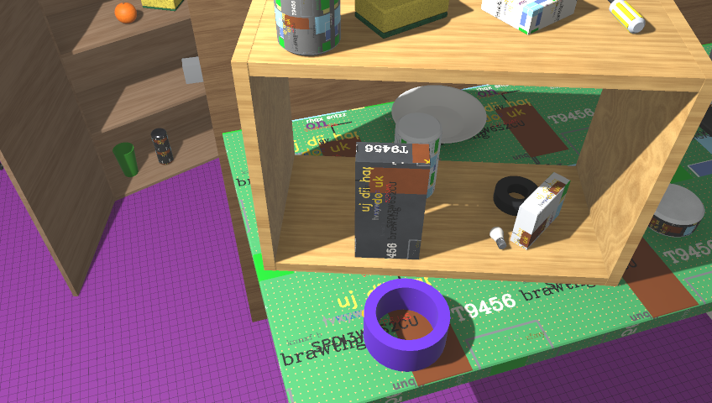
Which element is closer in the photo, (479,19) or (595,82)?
(595,82)

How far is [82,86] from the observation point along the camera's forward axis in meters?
2.061

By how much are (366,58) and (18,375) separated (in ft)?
4.967

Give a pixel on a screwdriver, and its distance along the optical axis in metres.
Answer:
(627,16), 0.655 metres

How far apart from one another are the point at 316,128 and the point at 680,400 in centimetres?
125.4

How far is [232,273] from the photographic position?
6.260ft

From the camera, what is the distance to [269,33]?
657 mm

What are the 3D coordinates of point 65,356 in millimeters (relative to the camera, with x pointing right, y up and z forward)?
(-799, -427, 1703)

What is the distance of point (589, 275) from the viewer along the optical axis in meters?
0.833

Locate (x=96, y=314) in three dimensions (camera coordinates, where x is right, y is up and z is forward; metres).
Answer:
(-0.756, -0.329, 1.800)

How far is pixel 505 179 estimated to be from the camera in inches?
36.90

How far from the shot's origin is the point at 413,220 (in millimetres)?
794

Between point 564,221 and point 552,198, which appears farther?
point 564,221

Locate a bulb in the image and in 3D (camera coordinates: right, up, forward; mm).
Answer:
(498, 237), at (198, -50, 860)

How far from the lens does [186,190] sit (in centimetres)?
216.2

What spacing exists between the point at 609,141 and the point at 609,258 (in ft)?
0.522

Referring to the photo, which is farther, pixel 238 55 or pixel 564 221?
pixel 564 221

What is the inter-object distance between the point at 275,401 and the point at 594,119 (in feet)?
3.625

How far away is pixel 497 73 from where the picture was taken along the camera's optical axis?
61.1cm
